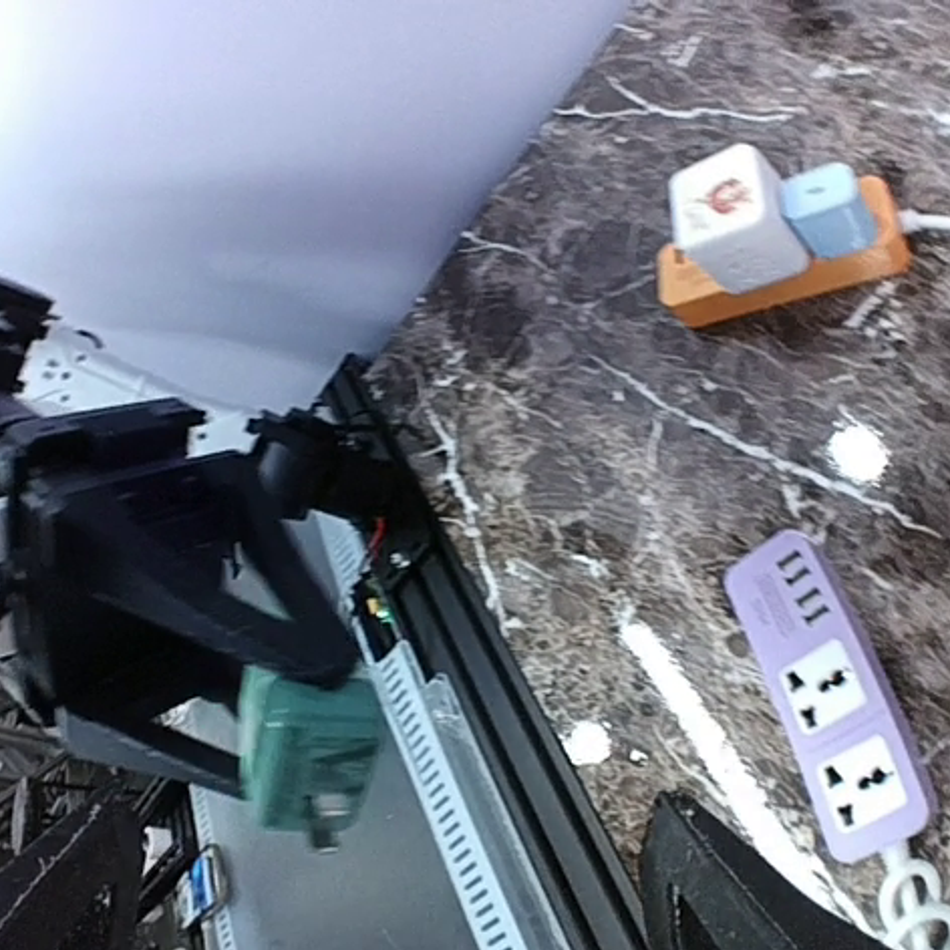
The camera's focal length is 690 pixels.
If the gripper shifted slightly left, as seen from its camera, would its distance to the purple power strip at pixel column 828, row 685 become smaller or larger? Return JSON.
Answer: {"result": "larger"}
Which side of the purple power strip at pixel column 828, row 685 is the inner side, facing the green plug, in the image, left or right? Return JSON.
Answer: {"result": "left"}
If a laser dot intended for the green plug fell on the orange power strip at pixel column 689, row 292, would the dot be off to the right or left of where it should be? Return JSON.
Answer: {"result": "right"}
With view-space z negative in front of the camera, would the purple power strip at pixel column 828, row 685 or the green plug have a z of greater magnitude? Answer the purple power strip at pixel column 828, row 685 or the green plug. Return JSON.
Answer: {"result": "the purple power strip"}
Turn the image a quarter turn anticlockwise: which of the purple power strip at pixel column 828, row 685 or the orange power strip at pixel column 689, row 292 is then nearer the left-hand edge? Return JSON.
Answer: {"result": "the orange power strip"}
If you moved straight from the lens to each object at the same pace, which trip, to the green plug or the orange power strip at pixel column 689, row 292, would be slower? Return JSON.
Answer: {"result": "the orange power strip"}
